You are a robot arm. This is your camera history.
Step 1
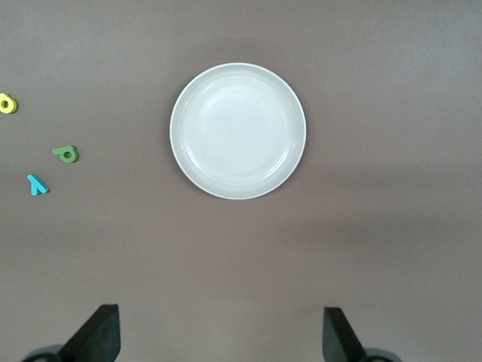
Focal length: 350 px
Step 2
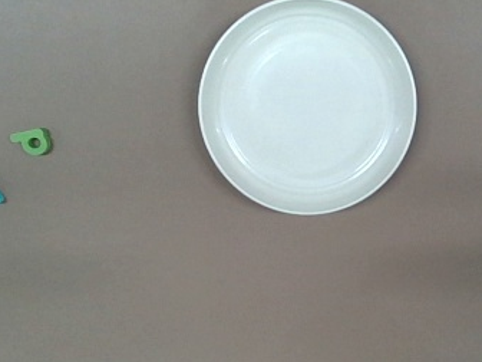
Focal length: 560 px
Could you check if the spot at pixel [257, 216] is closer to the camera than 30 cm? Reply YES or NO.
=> NO
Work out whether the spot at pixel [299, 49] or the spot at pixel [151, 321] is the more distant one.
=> the spot at pixel [151, 321]
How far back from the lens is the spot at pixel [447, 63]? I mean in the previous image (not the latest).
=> 51.1 cm
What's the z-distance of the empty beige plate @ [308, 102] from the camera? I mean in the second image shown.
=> 52.2 cm
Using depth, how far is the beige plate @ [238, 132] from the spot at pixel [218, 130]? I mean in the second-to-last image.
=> 3.0 cm
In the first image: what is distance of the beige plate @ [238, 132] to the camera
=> 52.7 cm
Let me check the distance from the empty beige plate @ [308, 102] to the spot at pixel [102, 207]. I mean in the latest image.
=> 22.9 cm
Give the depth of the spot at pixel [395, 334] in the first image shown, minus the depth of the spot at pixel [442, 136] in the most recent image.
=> 9.8 cm
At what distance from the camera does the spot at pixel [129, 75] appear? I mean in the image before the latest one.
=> 51.0 cm
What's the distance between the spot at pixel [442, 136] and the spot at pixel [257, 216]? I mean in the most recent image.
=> 19.7 cm
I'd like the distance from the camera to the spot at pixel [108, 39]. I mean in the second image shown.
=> 53.4 cm
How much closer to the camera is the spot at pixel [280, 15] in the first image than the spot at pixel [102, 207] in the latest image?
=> 7.9 cm
